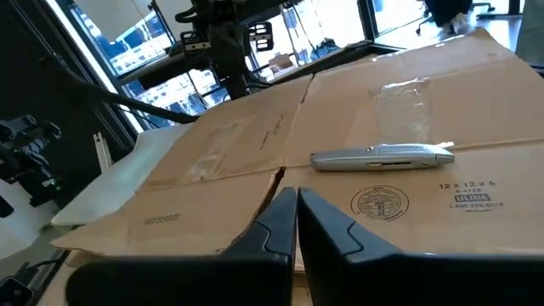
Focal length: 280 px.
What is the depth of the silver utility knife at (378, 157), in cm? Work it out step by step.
Actual size ~ 14.2 cm
Endpoints: (310, 160), (453, 155)
Size in the image = sqrt((453 - 310)**2 + (160 - 155)**2) = 143 px
Distance = focal length * actual size / size in the image = 280 * 14.2 / 143 = 27.8 cm
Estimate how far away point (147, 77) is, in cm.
99.3
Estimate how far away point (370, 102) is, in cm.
41.2
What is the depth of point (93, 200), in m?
0.546
